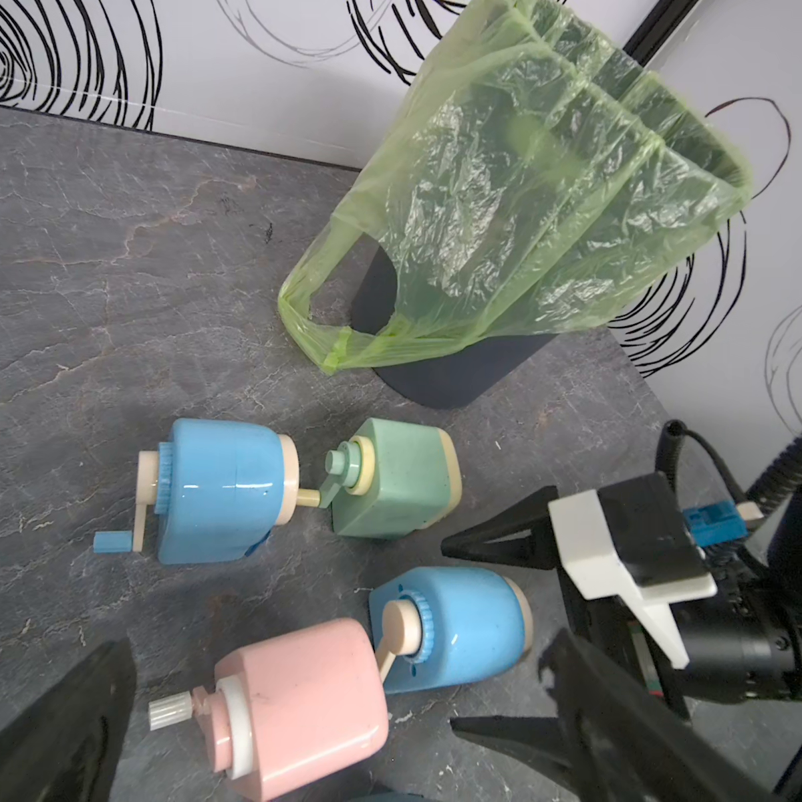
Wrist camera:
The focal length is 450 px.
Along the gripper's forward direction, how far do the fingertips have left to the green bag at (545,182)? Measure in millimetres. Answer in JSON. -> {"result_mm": 199}
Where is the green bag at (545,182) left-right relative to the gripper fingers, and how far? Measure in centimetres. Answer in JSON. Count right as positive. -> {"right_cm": 10.9}
